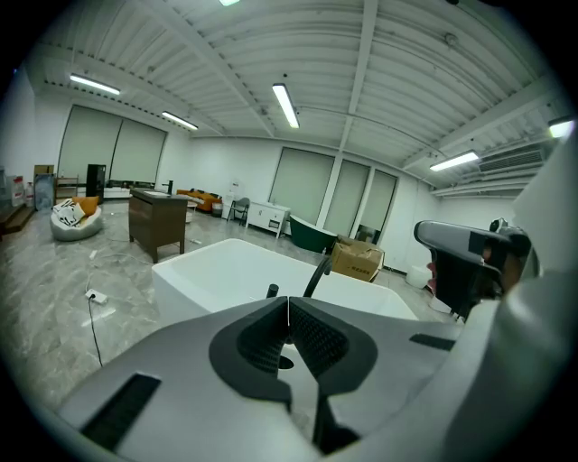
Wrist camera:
Please identify which of pixel (269,232) and pixel (170,199) is nearest the camera.
Answer: Pixel (170,199).
Any idea how far pixel (170,199) is from pixel (198,123)? A rough figure will do.
Answer: Around 390cm.
Okay, how far behind pixel (395,132) does pixel (340,222) sit? A rough figure will do.
Answer: Around 183cm.
Please estimate how far pixel (378,132) lies from pixel (395,132). A rough figure will do.
Answer: Around 33cm.
